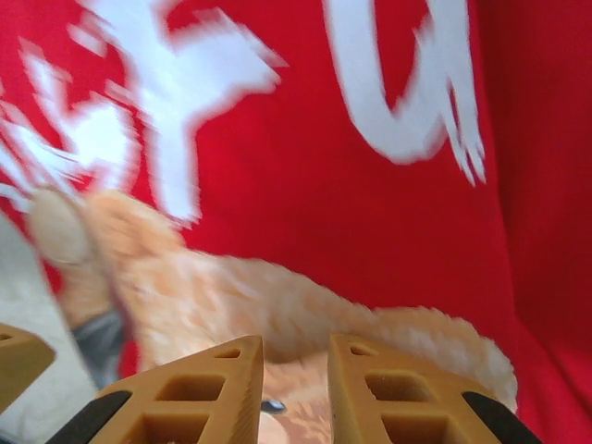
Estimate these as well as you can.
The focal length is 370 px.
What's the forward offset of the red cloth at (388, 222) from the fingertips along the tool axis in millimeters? 5 millimetres
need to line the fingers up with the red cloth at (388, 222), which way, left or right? Right
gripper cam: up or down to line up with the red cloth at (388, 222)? Up
